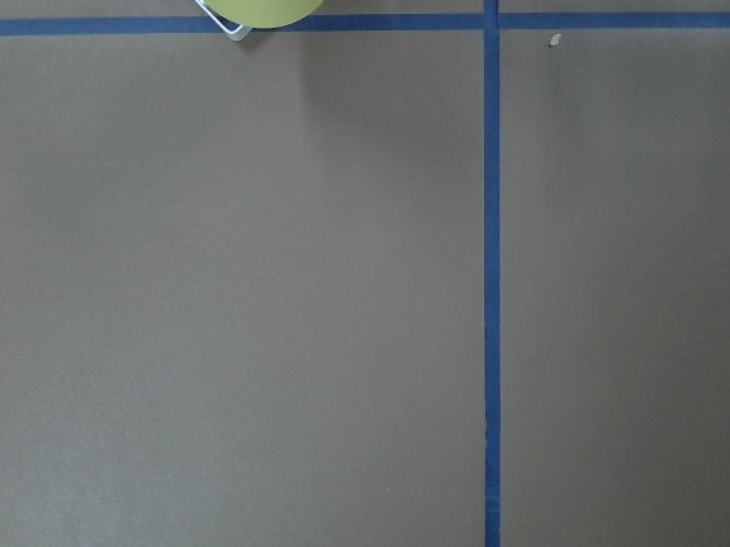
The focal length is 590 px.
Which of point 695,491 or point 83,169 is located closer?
point 83,169

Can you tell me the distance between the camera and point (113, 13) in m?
0.357

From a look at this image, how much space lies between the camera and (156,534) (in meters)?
0.383

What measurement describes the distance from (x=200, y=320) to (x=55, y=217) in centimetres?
11.1

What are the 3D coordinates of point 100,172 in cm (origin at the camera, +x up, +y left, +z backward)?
(6.3, 16.4, -36.5)

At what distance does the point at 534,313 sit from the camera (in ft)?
1.236

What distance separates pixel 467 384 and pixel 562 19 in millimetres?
236

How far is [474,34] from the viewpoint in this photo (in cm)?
36.3

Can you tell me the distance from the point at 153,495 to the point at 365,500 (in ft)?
0.448

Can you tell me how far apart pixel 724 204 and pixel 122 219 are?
38.0 cm

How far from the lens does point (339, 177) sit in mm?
368

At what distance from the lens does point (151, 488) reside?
381mm

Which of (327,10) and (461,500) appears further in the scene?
(461,500)

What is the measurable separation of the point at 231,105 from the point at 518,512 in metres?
0.318

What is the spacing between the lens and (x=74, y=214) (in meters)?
0.366

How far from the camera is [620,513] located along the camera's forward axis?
0.388 metres

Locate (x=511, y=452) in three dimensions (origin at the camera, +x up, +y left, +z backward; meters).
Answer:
(-0.116, -0.095, -0.383)

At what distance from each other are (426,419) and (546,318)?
101 mm

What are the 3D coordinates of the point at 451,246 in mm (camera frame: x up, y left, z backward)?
(17, -55, -372)

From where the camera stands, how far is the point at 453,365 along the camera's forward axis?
37.8 cm
